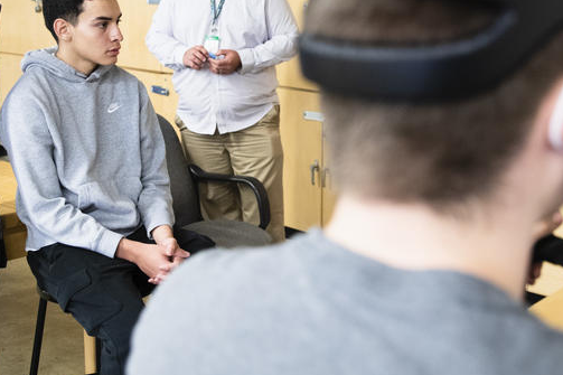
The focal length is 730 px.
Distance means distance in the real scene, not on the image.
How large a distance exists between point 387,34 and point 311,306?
0.18 m

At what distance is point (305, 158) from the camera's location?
12.7 feet

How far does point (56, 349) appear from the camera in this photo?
302 cm

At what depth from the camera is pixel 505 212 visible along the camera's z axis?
0.51 metres

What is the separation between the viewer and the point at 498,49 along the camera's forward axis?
1.43 ft

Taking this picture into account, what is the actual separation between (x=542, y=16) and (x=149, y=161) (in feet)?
6.43

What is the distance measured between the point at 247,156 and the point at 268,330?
2.96m

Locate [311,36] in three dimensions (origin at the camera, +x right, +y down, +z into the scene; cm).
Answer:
(2, -11, 51)

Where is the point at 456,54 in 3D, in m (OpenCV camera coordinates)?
(0.11, -0.08, 0.44)

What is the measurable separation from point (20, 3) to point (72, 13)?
3.84m

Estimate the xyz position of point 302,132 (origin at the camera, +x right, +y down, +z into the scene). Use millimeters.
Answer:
(115, -293, 3875)

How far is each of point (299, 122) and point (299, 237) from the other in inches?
132

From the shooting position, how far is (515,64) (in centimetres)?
45

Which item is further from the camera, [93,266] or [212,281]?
[93,266]

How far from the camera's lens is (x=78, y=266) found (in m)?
2.02

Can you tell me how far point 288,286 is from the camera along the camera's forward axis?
19.5 inches

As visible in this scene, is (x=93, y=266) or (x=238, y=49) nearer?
(x=93, y=266)

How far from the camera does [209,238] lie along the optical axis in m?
2.35

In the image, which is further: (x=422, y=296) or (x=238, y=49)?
(x=238, y=49)

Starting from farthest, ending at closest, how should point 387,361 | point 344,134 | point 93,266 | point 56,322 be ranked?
point 56,322
point 93,266
point 344,134
point 387,361

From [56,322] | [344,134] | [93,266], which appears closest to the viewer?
[344,134]

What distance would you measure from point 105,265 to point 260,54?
1.54 meters

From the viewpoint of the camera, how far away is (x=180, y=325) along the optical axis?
0.54 meters
